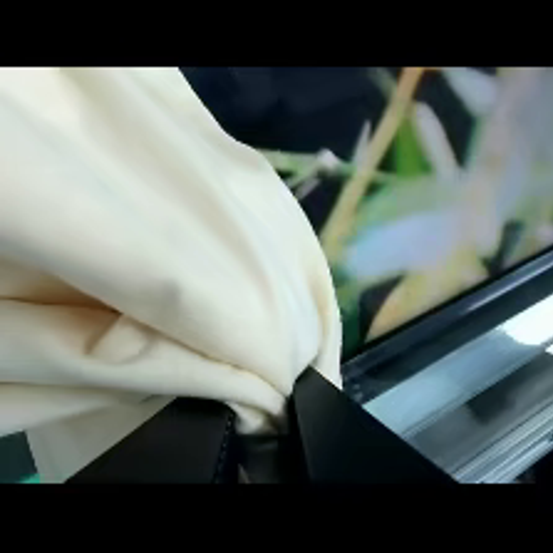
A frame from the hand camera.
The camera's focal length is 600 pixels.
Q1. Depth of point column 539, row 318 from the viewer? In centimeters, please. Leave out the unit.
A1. 44

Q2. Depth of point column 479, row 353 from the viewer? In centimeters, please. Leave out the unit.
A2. 42

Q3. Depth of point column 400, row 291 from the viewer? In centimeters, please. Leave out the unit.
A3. 38

